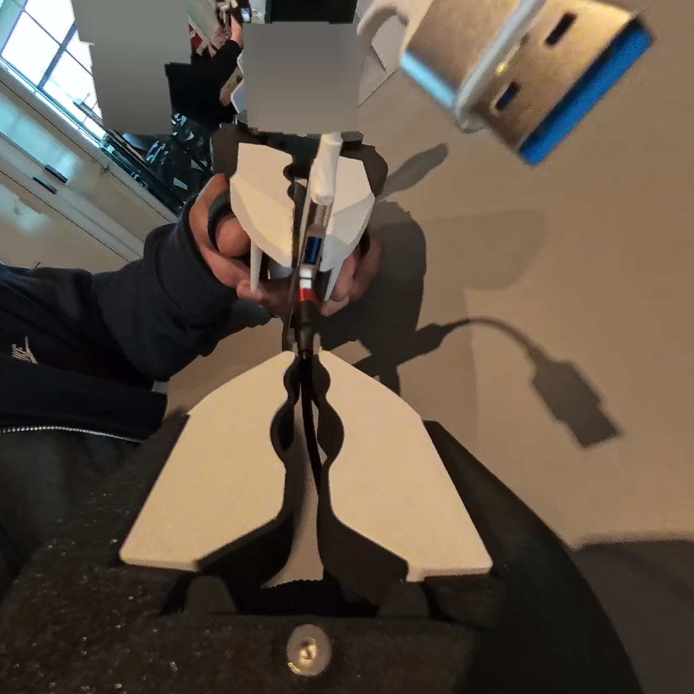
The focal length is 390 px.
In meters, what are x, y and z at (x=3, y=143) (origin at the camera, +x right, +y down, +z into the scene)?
(-2.414, -1.409, 2.544)

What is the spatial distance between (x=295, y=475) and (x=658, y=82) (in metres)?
0.27

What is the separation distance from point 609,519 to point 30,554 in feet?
0.97

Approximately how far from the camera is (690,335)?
14.5cm

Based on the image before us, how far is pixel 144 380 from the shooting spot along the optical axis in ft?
1.29

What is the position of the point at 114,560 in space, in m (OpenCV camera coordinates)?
(-0.039, 0.035, 0.056)

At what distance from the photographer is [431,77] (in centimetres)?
5.8

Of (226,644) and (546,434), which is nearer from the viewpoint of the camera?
(226,644)

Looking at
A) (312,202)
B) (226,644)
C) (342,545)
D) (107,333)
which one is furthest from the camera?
(107,333)

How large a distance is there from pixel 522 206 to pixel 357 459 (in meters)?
0.19

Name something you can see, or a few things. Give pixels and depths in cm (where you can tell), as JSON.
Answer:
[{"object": "hub", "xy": [316, 223], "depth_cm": 12.5}, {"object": "black cable", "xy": [309, 417]}, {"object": "beige table", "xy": [616, 243], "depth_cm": 18.1}]

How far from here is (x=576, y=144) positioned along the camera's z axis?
227 millimetres

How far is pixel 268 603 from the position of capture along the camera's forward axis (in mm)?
176

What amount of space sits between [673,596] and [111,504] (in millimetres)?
144

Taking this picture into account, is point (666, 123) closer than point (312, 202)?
No

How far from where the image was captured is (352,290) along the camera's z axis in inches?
8.88

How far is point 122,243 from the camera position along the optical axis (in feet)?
9.89

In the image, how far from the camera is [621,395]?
5.76 inches
